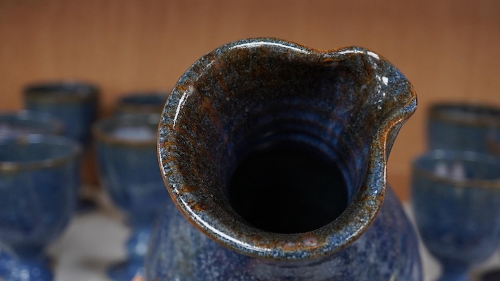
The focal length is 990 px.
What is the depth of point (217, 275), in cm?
51.6
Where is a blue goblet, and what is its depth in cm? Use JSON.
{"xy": [132, 182], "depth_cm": 78.0}
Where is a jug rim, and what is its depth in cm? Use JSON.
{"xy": [271, 240], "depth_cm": 45.0}
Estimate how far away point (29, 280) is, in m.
0.731
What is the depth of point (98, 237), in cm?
87.5
